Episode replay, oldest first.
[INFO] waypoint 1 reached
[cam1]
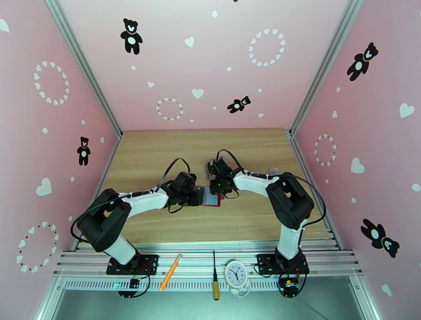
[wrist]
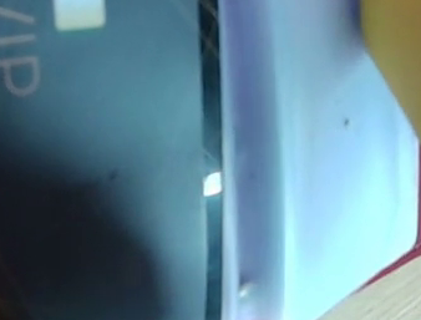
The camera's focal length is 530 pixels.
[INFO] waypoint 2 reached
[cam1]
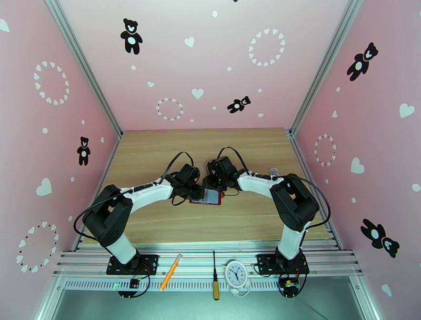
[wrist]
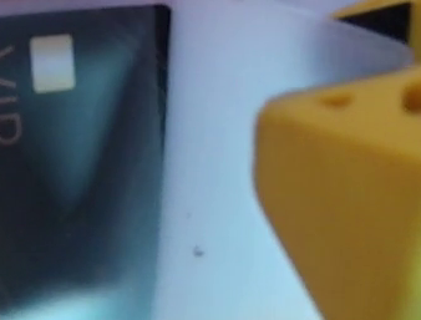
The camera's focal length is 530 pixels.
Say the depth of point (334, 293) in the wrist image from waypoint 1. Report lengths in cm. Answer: 12.8
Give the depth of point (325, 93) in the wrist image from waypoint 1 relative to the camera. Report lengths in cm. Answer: 11.6
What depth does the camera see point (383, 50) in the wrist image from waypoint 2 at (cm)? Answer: 9.7
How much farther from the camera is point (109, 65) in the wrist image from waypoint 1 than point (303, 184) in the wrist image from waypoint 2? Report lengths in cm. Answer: 2.3
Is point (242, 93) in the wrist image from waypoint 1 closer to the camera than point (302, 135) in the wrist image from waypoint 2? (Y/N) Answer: N
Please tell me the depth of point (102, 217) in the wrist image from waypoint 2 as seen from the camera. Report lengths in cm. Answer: 11.5
